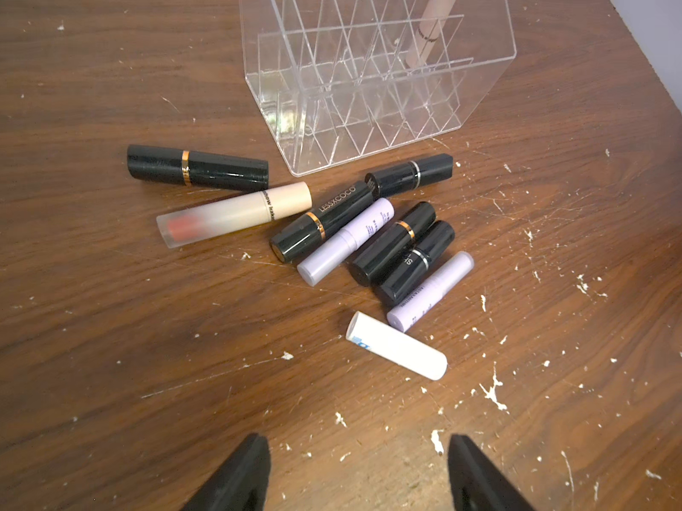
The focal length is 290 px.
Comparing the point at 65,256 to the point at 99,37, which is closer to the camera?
the point at 65,256

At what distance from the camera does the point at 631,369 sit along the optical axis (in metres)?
0.249

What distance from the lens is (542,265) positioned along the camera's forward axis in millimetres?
261

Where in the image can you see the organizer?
(388, 119)

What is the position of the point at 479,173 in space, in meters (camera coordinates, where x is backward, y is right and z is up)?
(-0.278, 0.135, 0.073)

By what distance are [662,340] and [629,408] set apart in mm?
93

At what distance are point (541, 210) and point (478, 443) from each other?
219 millimetres

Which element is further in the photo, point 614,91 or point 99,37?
point 614,91

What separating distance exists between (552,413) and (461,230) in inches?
6.15

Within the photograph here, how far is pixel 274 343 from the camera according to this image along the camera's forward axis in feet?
0.586

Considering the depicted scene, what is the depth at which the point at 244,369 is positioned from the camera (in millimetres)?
170

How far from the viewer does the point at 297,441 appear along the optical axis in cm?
16.4

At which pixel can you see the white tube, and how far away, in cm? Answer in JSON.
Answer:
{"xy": [397, 344], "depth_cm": 18.3}

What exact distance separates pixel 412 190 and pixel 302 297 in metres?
0.129

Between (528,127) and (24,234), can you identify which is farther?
(528,127)

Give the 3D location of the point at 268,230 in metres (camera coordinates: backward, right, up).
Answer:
(-0.202, -0.049, 0.015)

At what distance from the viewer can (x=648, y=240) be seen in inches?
12.53

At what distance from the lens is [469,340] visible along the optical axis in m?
0.216

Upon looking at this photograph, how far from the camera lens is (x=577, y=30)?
0.439 metres
